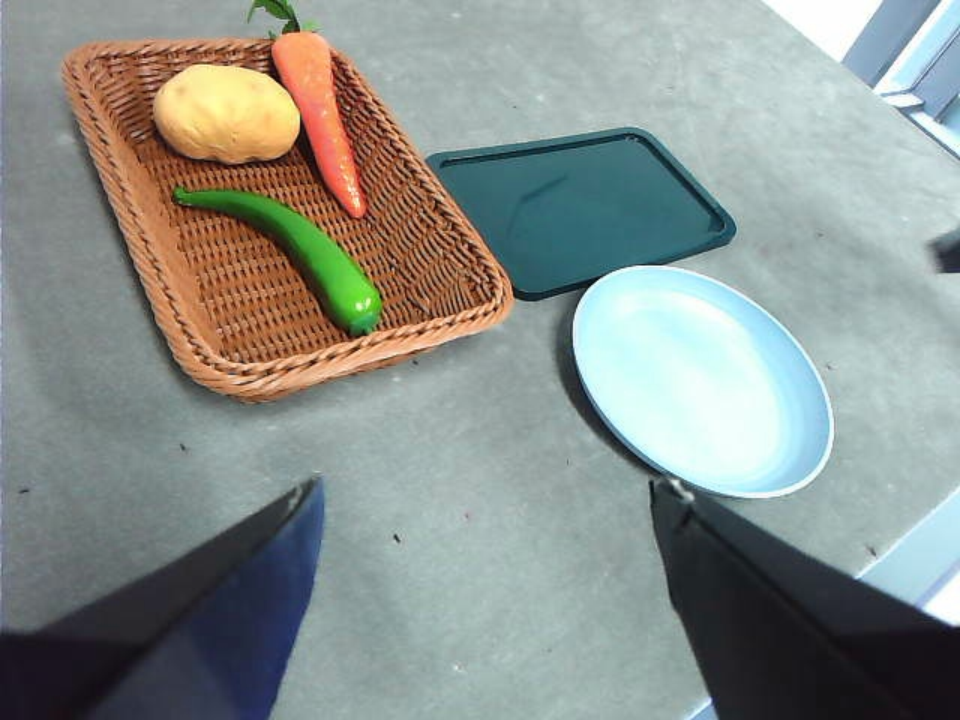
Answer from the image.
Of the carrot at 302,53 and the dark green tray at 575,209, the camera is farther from the dark green tray.
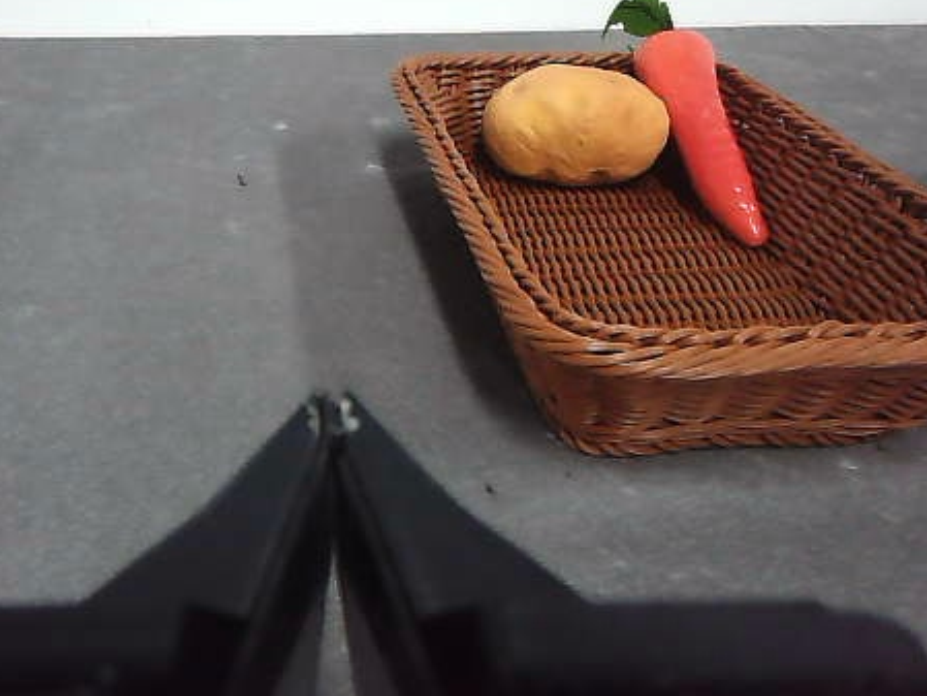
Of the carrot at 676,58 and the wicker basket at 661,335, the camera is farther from the carrot.
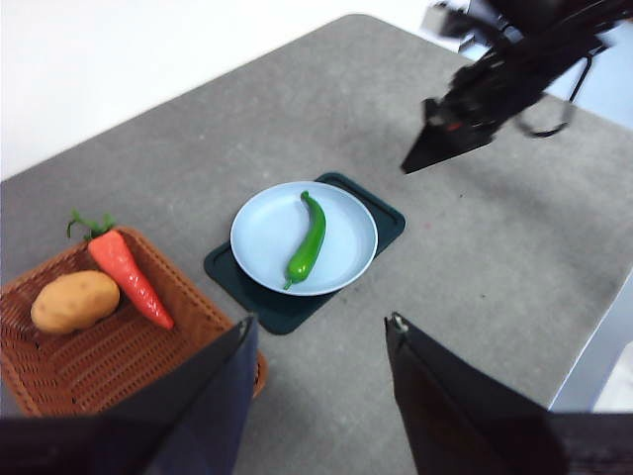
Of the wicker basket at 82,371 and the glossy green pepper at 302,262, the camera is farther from the glossy green pepper.
